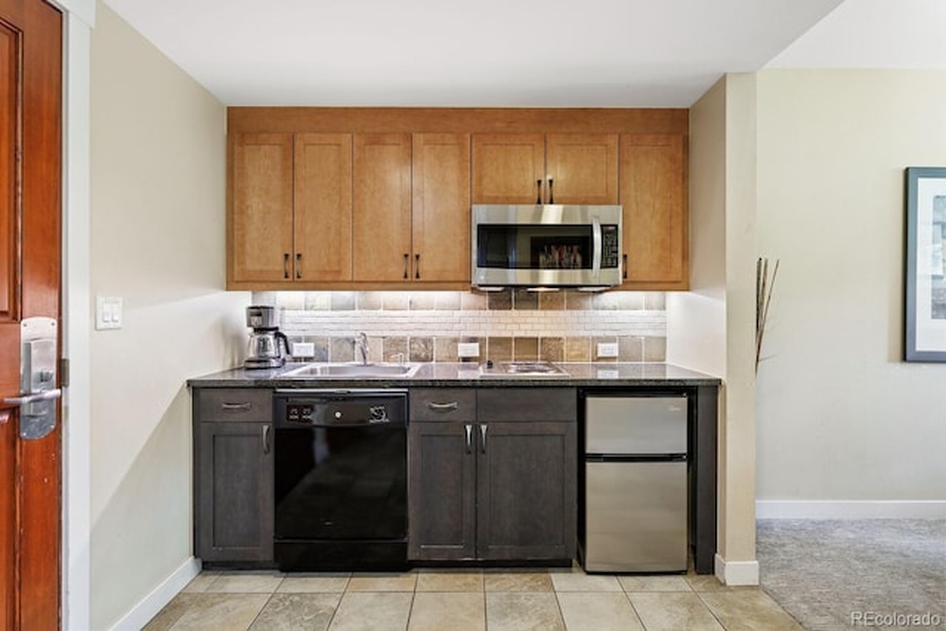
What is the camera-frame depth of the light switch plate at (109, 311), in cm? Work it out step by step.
Edges: (109, 296), (109, 330)
Actual size across the line of sight ≈ 12.2 cm
Size in pixels = 330 − 296 = 34 px
Focal length ≈ 550 px
Distance = focal length × actual size ÷ size in pixels = 550 × 12.2 ÷ 34 = 197.4 cm
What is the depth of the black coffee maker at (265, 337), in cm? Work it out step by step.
Edges: (267, 305), (267, 368)
Actual size across the line of sight ≈ 34.8 cm
Size in pixels = 368 − 305 = 63 px
Distance = focal length × actual size ÷ size in pixels = 550 × 34.8 ÷ 63 = 303.8 cm
